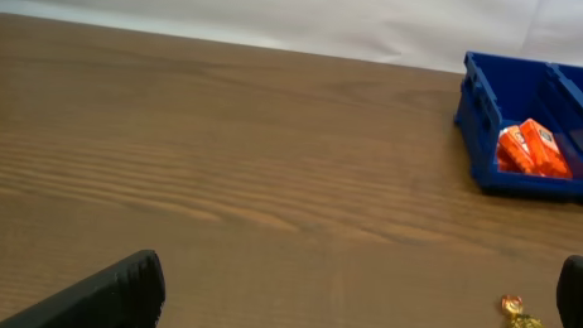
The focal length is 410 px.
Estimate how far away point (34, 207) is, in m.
0.312
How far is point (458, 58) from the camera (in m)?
0.594
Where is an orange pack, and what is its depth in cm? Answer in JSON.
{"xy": [547, 157], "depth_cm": 37.5}
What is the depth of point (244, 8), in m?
0.590
